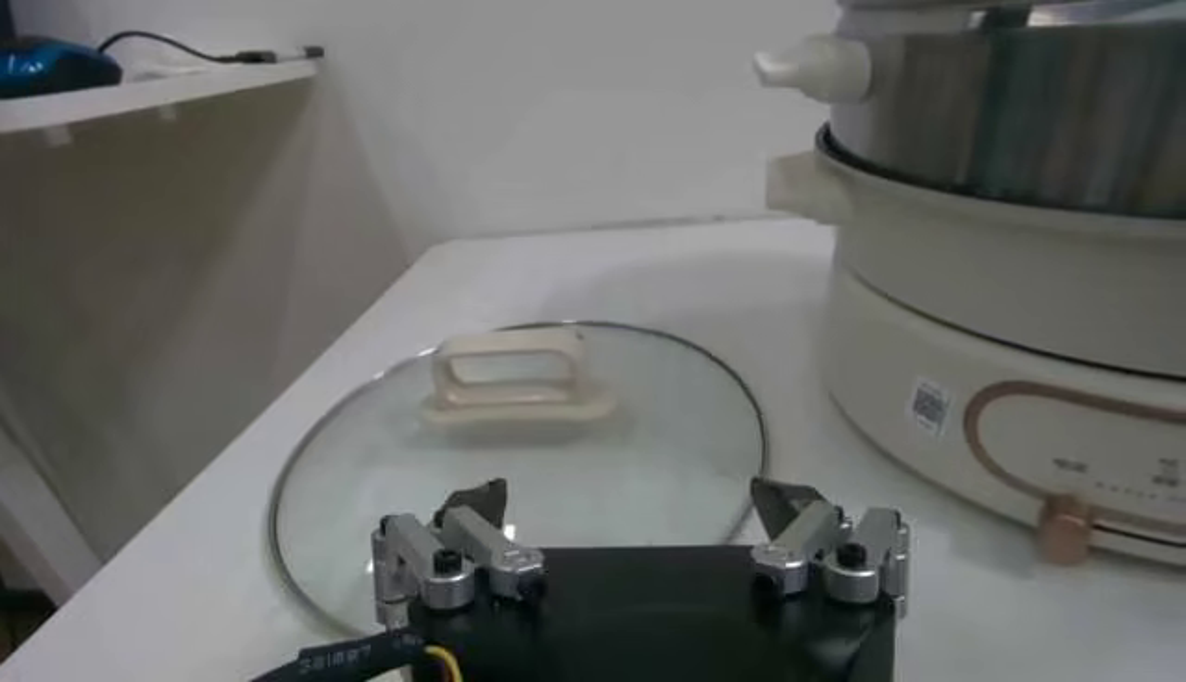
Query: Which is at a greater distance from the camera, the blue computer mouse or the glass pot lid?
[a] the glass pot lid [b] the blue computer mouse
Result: b
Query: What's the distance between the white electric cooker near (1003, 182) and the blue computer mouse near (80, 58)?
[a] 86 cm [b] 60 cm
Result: b
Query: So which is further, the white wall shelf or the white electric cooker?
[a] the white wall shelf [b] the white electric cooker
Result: a
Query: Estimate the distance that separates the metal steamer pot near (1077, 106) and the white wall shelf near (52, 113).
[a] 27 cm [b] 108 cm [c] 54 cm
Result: c
